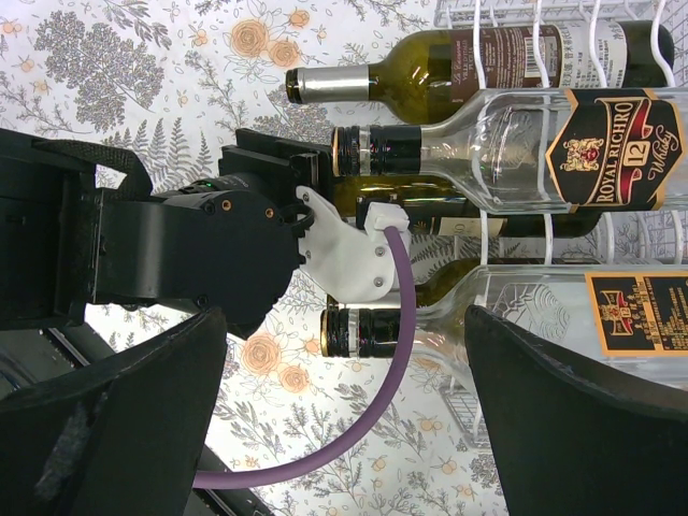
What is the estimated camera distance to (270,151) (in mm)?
296

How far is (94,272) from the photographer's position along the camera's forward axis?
0.580 feet

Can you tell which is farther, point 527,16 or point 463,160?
point 527,16

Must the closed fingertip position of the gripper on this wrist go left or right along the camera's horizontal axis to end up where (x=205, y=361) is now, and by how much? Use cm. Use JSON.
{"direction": "left", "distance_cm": 4.1}

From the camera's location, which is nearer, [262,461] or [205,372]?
[205,372]

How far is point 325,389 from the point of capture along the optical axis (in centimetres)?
42.4

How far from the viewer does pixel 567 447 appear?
80mm

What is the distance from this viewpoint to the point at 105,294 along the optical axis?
17.4 cm

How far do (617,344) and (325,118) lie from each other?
329mm

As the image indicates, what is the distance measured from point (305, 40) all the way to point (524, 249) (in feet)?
1.004

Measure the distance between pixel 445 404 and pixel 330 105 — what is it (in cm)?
32.1

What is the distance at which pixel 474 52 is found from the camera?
281 mm

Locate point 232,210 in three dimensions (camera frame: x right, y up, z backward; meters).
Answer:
(-0.047, 0.021, -0.170)

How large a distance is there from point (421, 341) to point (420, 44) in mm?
229

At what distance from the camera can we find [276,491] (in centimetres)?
42.6

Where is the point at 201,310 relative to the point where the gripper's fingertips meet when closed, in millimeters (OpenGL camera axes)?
(-55, 1, -14)

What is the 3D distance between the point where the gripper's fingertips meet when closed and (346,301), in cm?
10.6

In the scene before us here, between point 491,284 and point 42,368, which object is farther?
point 42,368

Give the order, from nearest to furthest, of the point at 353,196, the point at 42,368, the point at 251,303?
the point at 251,303 → the point at 353,196 → the point at 42,368

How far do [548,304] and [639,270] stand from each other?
55 millimetres

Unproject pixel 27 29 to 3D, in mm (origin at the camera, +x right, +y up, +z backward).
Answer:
(-347, 252, -451)

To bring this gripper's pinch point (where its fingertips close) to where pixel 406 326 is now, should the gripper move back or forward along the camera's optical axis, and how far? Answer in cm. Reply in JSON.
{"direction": "forward", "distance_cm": 5.5}

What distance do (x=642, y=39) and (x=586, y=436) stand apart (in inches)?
13.19

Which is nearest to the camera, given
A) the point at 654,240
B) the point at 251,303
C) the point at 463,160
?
the point at 251,303

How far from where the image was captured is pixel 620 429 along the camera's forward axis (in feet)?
0.209

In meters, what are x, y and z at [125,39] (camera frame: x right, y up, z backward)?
(-0.238, 0.238, -0.443)

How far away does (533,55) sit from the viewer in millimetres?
278
